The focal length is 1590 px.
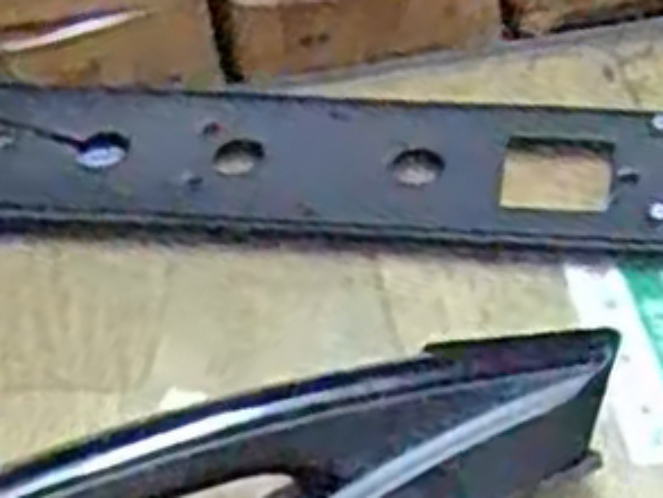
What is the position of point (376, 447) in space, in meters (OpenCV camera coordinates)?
(0.012, 0.051, 0.413)

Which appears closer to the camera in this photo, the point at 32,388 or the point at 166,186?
the point at 32,388

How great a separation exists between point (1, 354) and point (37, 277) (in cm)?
3.3

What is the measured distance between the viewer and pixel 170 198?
0.604 metres

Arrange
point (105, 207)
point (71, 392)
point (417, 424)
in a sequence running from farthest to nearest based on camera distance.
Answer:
1. point (105, 207)
2. point (71, 392)
3. point (417, 424)

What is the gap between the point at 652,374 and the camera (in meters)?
0.526

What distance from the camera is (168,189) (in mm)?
604

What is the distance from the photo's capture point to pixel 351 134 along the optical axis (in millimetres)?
613

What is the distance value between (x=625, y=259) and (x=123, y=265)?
0.589 feet

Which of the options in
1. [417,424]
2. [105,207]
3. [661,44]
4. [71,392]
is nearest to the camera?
[417,424]

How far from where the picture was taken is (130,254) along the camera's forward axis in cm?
57.6

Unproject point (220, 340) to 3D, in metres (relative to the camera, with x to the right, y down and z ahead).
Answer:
(-0.038, 0.031, 0.551)

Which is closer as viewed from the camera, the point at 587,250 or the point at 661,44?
the point at 587,250

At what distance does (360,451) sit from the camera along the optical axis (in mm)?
412

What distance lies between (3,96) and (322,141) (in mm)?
127

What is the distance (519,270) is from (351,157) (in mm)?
83

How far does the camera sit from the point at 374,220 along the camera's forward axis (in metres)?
0.594

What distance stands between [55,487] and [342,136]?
0.255m

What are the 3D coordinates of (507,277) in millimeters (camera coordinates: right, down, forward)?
(63, 10, 562)

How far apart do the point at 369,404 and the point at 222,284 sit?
0.156 m

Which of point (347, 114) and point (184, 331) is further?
point (347, 114)

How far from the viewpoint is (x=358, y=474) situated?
410 mm

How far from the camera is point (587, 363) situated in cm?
43.5
